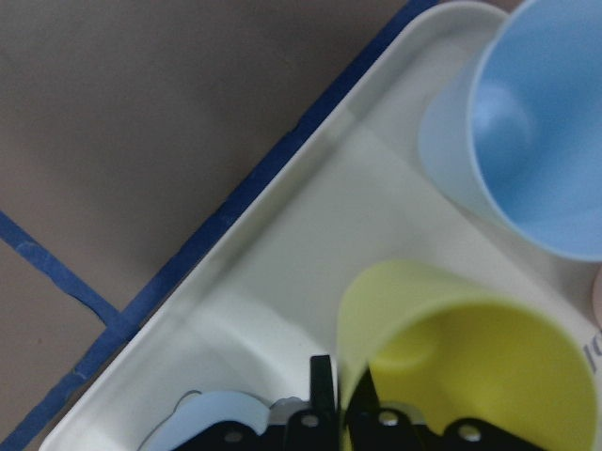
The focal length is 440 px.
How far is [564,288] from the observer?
8.16 inches

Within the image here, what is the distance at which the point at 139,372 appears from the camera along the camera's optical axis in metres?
0.205

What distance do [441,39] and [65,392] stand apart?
0.239m

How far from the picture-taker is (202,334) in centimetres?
20.5

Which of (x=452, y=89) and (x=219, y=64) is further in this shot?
(x=219, y=64)

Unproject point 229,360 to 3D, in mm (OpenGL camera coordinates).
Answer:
(-35, -63, -207)

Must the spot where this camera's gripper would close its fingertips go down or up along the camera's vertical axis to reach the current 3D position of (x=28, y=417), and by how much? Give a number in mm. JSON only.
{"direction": "down", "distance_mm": 35}

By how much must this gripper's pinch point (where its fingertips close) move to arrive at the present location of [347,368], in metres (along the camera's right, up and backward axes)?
(0.002, 0.011, 0.017)

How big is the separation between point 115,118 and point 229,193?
0.198 ft

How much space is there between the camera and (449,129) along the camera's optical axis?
0.446 feet

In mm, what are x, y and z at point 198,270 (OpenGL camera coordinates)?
(-47, -19, -195)

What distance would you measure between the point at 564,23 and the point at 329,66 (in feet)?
0.304

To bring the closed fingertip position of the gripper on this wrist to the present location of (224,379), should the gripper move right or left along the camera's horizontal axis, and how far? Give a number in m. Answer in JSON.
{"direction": "left", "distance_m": 0.050}

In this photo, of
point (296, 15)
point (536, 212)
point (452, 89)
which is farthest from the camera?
point (296, 15)

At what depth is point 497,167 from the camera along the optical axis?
0.198 metres

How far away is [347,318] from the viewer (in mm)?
177

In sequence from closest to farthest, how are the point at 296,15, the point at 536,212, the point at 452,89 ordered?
1. the point at 452,89
2. the point at 536,212
3. the point at 296,15

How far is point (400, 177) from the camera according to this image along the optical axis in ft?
0.652

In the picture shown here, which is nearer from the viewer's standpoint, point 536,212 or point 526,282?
point 536,212

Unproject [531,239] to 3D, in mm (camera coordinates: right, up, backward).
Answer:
(62, -3, -118)

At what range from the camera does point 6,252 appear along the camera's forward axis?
200 mm

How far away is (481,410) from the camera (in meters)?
0.164

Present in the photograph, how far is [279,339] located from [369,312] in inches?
2.41

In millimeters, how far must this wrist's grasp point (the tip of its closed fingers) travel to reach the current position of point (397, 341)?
51

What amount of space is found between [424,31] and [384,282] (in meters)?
0.109

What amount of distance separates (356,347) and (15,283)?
162 millimetres
